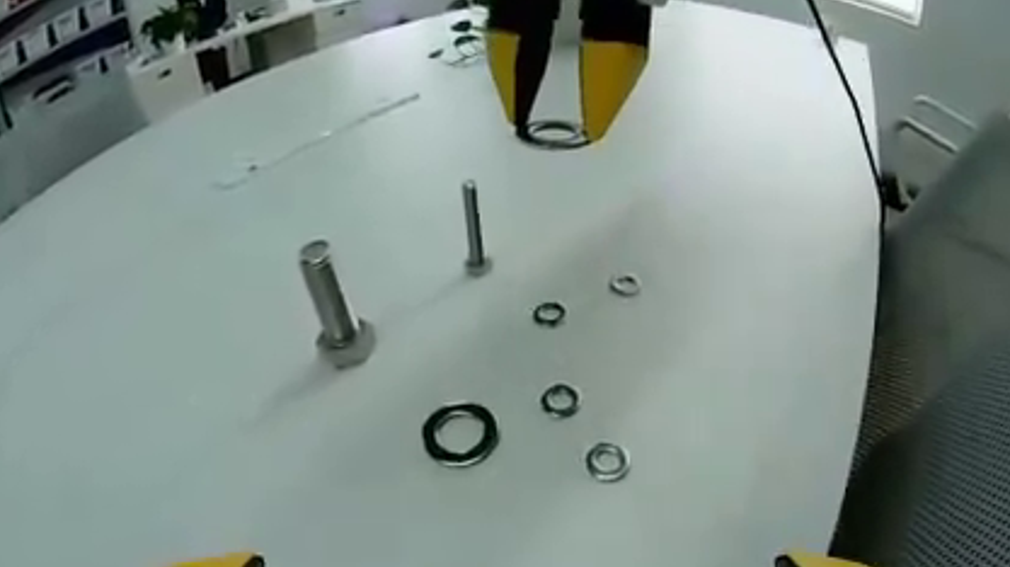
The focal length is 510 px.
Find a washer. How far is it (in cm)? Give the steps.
Location: (454, 413)
Edges: (422, 434), (497, 434)
Size in pixels = 497 − 422 = 75 px
Physical size ≈ 3.5 cm
Distance from the camera = focal length × physical size / size in pixels = 510 × 3.5 / 75 = 23.8 cm
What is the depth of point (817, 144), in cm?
49.7
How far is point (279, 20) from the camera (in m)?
2.597
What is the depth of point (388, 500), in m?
0.211
